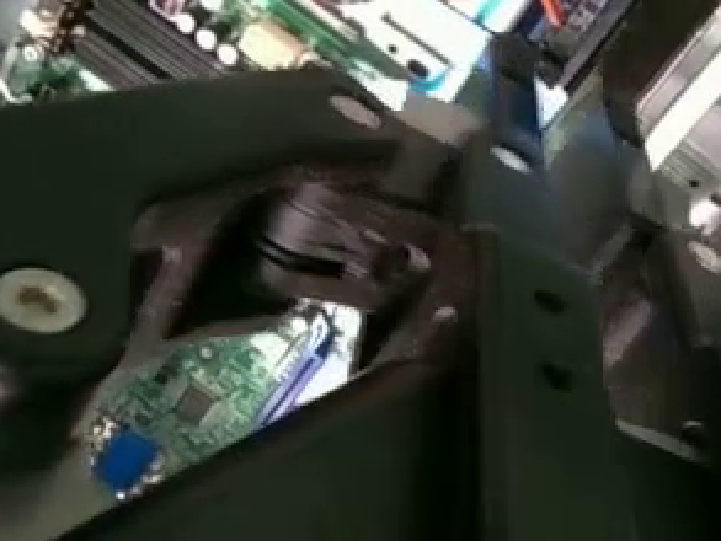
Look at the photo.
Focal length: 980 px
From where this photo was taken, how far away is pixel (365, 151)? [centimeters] Close to 10.8 cm.
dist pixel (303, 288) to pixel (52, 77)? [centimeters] Looks like 31.6 cm.
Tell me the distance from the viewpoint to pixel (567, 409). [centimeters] About 8.1 cm.
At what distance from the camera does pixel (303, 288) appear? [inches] About 4.4 in from the camera.
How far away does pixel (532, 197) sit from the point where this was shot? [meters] Roughly 0.112 m.
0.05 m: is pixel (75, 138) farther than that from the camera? Yes.
